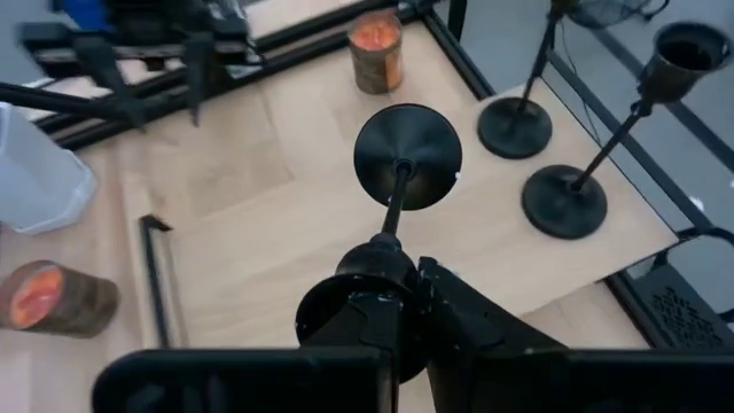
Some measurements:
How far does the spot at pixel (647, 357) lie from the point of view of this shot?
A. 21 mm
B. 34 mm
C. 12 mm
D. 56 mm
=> B
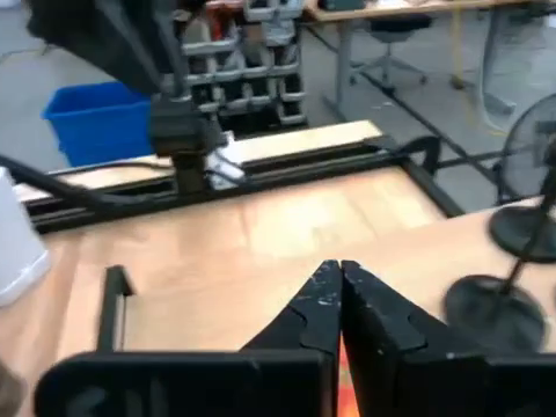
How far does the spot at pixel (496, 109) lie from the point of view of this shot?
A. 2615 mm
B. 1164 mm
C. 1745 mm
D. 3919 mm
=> A
